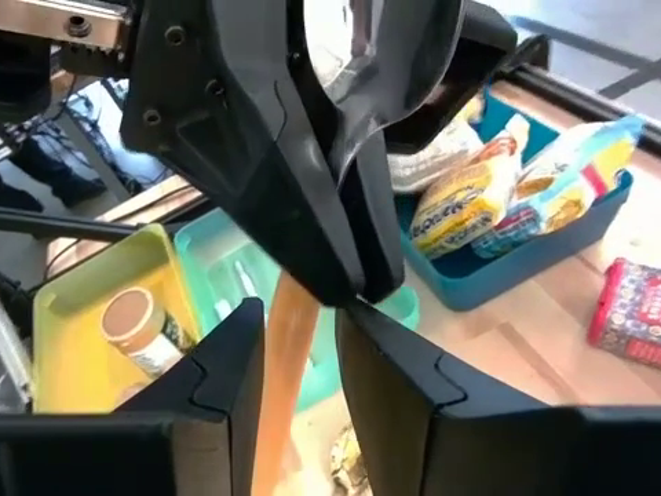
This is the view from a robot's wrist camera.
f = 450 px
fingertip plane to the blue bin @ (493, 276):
25.3 centimetres
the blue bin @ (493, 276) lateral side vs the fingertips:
right
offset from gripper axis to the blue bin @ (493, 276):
right 18.4 centimetres, then down 10.3 centimetres
